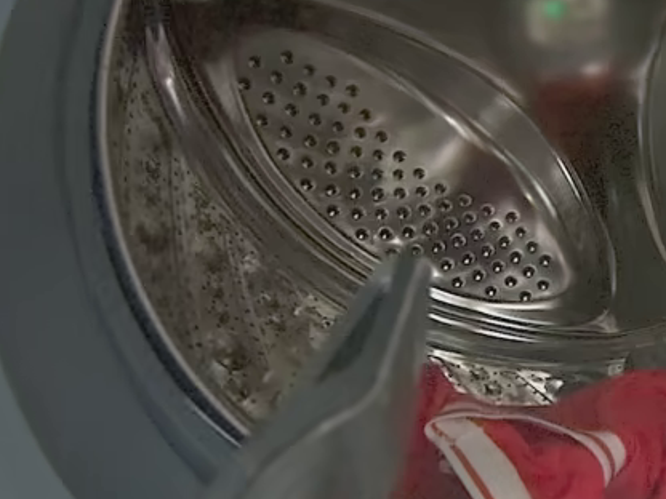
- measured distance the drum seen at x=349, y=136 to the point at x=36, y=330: 389mm
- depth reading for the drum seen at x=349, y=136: 592mm
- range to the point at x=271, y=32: 569mm
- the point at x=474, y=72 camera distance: 531mm
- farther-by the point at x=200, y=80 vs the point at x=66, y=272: 344mm
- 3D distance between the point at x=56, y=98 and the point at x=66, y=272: 47mm
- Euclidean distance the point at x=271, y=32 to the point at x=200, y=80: 59mm
